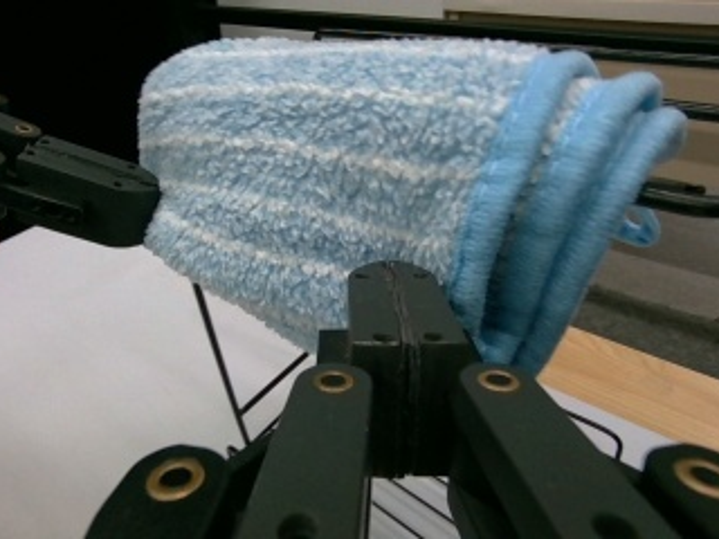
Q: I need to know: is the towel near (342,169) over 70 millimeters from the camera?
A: yes
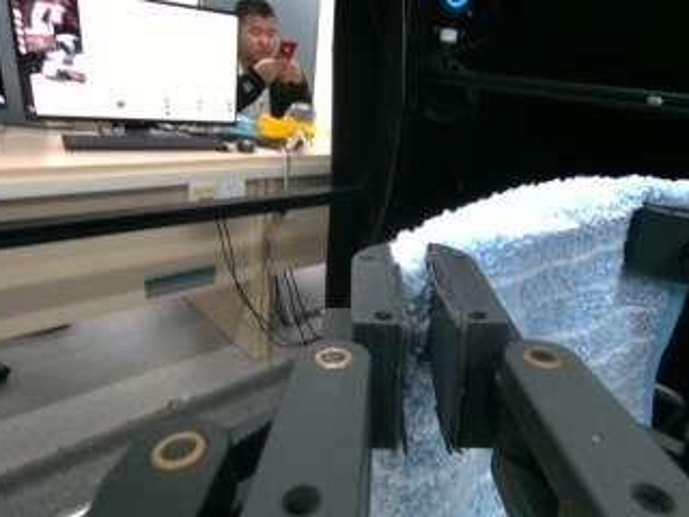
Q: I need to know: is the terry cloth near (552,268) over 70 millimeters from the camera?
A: yes
